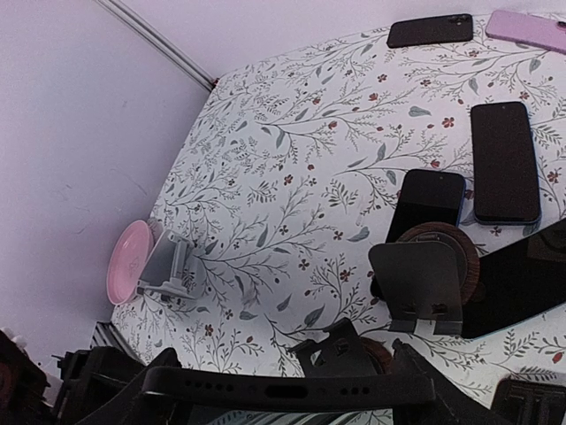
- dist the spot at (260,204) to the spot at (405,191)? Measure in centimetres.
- approx. 22.1 centimeters
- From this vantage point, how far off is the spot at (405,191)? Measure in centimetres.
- approx. 30.7 centimeters
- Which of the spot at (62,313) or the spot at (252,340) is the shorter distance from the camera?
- the spot at (252,340)
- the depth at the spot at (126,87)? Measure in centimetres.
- approx. 64.9 centimeters
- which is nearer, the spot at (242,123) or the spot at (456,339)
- the spot at (456,339)
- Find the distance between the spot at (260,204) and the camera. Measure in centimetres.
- approx. 45.2 centimeters
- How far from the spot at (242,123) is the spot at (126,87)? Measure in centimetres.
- approx. 35.3 centimeters
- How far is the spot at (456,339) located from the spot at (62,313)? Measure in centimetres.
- approx. 79.7 centimeters
